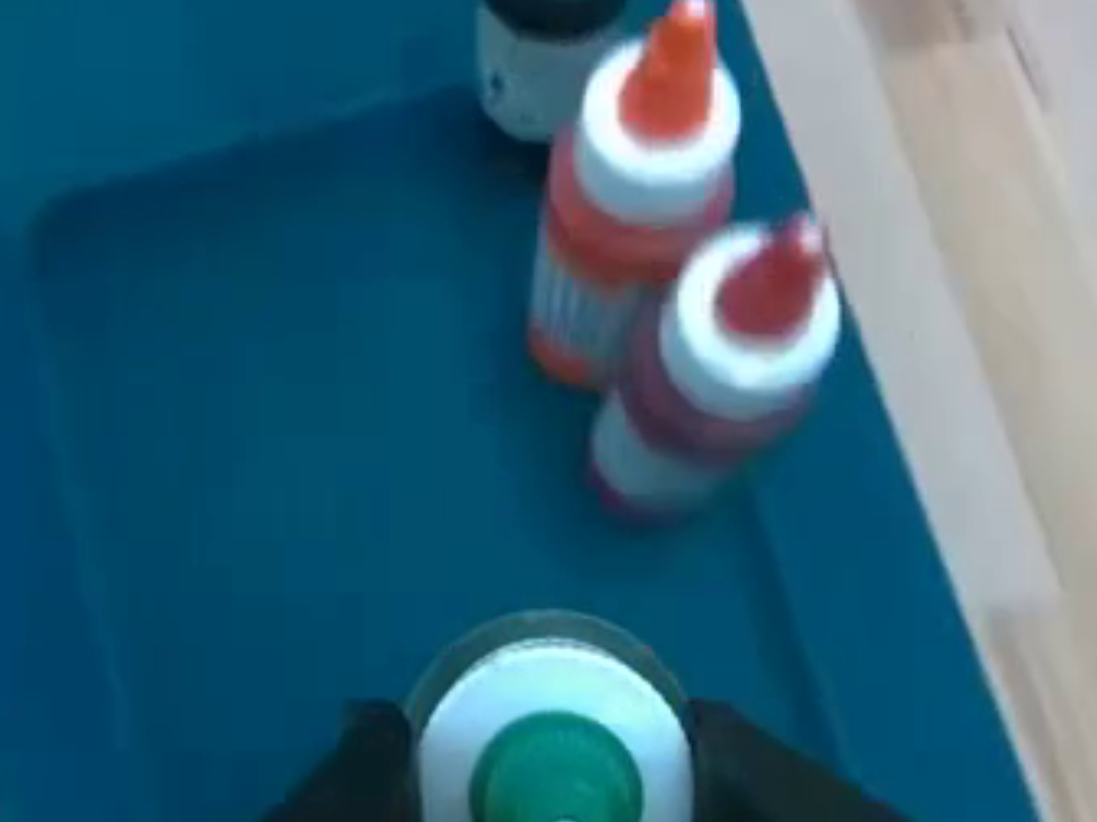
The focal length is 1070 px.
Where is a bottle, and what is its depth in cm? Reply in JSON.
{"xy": [643, 162], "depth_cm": 17.9}
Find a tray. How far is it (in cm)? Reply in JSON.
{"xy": [250, 443], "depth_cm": 27.6}
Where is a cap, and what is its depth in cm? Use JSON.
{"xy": [555, 781], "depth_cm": 9.1}
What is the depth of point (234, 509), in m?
0.27
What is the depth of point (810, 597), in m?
0.25
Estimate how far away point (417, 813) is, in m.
0.09
